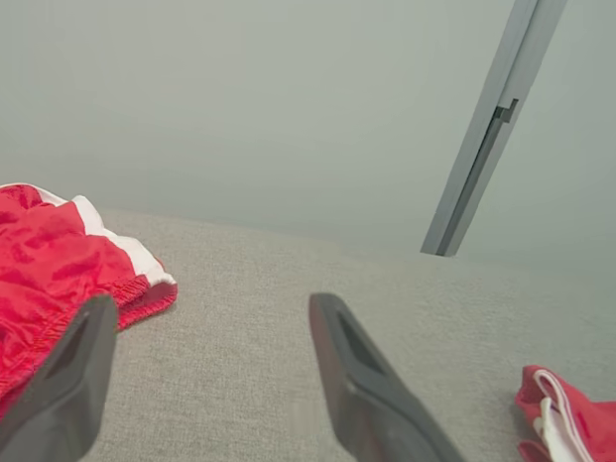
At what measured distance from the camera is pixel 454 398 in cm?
30.1

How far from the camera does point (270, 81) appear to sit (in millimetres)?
710

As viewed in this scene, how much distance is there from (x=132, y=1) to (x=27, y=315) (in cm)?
53.2

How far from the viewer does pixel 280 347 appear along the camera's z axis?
30.7 cm

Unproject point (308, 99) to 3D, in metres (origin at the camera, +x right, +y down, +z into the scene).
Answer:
(-0.003, -0.187, 0.726)

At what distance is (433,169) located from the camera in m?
0.794

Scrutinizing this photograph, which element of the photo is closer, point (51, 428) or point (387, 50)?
point (51, 428)

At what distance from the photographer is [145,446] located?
0.712 ft

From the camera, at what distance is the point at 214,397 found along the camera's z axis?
0.836 feet

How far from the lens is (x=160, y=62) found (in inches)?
26.72

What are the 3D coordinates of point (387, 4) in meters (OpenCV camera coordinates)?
(0.100, -0.297, 0.690)

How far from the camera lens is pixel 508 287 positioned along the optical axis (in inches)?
18.85

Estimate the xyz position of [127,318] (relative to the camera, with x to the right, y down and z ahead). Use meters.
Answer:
(-0.112, 0.055, 0.289)

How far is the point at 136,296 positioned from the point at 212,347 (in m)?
0.063

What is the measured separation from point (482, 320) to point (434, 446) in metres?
0.352

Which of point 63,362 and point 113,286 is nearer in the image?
point 63,362

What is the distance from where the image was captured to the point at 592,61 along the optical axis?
2.499 ft

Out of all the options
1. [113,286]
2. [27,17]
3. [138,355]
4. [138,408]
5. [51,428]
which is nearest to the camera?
[51,428]

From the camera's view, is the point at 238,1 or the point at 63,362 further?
the point at 238,1

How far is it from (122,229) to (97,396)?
0.386m

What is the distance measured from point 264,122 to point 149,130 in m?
0.172

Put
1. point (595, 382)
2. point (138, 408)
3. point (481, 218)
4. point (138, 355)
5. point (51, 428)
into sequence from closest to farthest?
point (51, 428) → point (138, 408) → point (138, 355) → point (595, 382) → point (481, 218)

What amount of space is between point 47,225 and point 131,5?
427mm
